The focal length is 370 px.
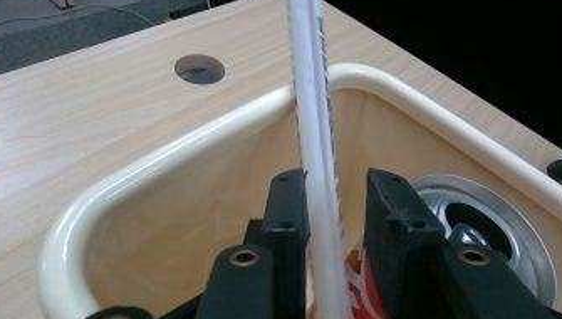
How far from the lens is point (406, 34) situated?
0.882 m

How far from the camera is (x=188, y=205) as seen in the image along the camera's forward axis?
0.134m

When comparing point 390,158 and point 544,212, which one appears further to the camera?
point 390,158

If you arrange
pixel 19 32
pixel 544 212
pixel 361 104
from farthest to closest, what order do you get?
pixel 19 32, pixel 361 104, pixel 544 212

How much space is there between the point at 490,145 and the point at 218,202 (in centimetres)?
12.1

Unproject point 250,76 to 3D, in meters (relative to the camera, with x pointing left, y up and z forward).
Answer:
(0.031, 0.087, 0.392)

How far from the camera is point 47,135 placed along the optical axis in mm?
298

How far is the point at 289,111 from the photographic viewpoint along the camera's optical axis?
0.505 ft

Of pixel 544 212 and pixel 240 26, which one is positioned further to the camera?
pixel 240 26

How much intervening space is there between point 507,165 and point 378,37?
385 millimetres

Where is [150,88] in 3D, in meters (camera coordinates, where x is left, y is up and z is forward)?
(0.121, 0.066, 0.353)

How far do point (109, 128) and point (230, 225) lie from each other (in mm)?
195

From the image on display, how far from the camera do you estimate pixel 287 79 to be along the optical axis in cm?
39.9

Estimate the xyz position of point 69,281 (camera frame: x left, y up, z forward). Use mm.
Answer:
(46, -27, 82)

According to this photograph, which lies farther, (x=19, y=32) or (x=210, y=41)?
(x=19, y=32)

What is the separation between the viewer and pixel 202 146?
4.85 inches

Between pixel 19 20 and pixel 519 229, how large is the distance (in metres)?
1.762

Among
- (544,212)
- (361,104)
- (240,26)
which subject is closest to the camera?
(544,212)

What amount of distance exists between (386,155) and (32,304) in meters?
0.220

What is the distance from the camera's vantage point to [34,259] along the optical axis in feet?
0.770

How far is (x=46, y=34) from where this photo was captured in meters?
1.408

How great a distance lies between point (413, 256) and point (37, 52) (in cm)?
158.0

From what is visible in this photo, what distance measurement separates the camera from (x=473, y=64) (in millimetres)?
770
